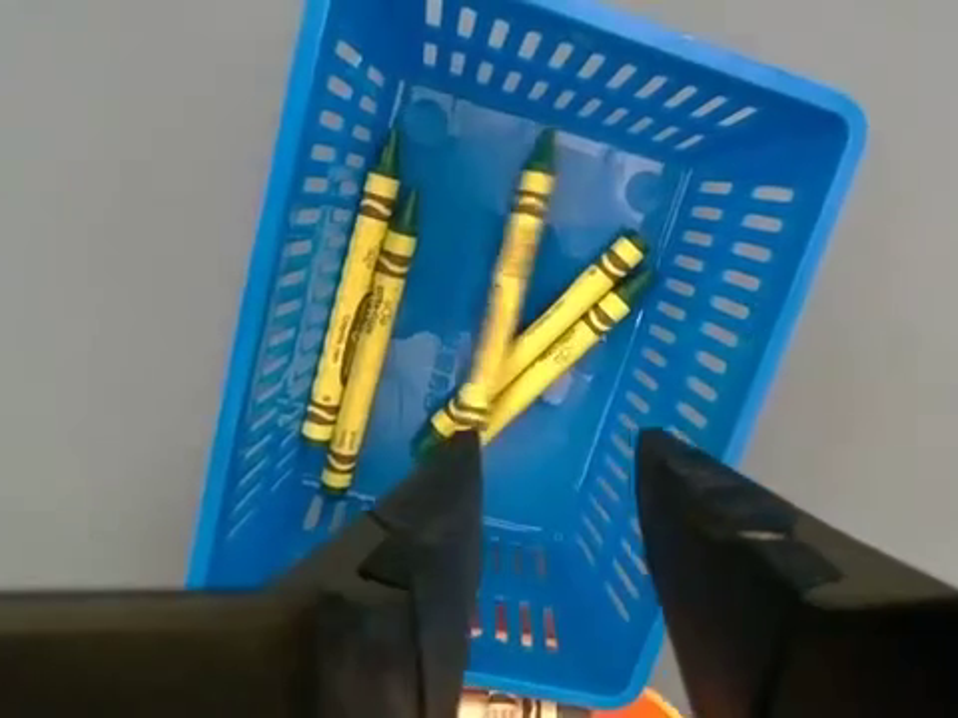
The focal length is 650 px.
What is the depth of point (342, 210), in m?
0.17
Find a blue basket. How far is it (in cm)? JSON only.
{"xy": [709, 142], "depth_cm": 16.4}
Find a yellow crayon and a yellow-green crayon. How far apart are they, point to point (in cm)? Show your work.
Yellow crayon: pixel (611, 310), depth: about 18.4 cm
Yellow-green crayon: pixel (380, 180), depth: about 17.1 cm
Difference across the image: about 7.1 cm
Depth difference = 18.4 - 17.1 = 1.3 cm
Total distance = sqrt(difference across the image^2 + depth difference^2) = sqrt(7.1^2 + 1.3^2) = 7.2 cm
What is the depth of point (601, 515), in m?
0.19
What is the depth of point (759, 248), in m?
0.15
